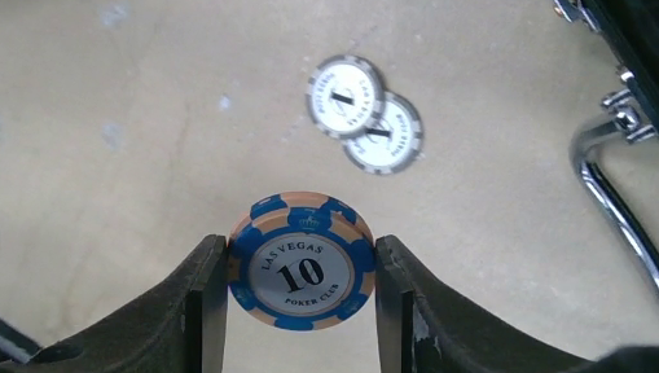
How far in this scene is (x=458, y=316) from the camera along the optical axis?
0.091m

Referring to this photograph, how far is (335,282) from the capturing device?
0.148m

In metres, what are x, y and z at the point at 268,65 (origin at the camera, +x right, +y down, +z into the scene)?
(-0.031, -0.062, 0.286)

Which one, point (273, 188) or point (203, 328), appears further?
point (273, 188)

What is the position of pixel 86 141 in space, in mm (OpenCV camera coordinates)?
(-151, -28, 343)

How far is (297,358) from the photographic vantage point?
1.046ft

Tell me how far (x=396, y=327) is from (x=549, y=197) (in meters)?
0.174

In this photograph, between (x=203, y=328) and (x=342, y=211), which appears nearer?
(x=203, y=328)

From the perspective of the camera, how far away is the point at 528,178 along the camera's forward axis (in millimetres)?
251

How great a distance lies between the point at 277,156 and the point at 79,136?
0.139 meters

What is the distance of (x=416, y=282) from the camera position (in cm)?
10.7

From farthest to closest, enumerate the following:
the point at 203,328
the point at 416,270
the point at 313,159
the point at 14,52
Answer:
the point at 14,52 > the point at 313,159 > the point at 416,270 > the point at 203,328

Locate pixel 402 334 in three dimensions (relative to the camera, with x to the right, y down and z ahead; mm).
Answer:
(12, 25, 94)

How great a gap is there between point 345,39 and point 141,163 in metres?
0.146

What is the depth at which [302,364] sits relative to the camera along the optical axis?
0.318m

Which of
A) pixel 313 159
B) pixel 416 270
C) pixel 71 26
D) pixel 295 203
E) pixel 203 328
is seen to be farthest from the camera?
pixel 71 26

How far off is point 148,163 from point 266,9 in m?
0.117

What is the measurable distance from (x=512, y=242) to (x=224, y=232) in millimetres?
155

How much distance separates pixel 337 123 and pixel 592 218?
4.76 inches

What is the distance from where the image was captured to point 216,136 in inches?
12.06

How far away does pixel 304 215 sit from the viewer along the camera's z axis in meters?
0.143

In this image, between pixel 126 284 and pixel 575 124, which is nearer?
pixel 575 124

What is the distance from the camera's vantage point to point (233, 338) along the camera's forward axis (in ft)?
1.094
